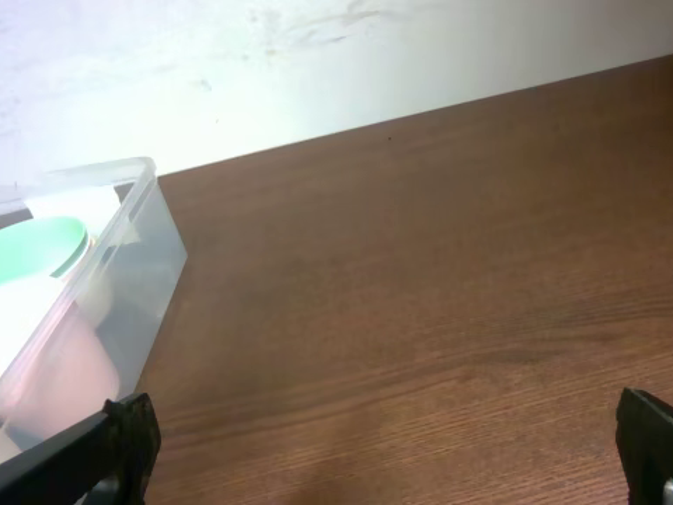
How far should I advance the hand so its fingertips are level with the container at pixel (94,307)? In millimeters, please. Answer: Close to 164 mm.
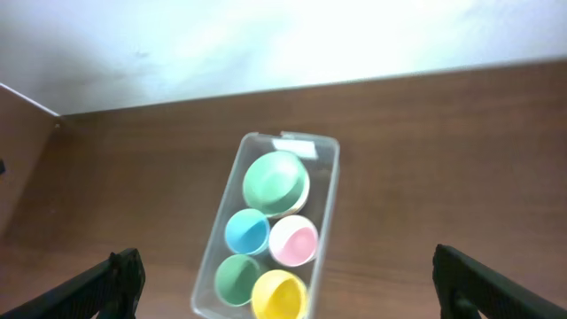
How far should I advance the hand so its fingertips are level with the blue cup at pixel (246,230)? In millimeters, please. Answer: Close to 325 mm.
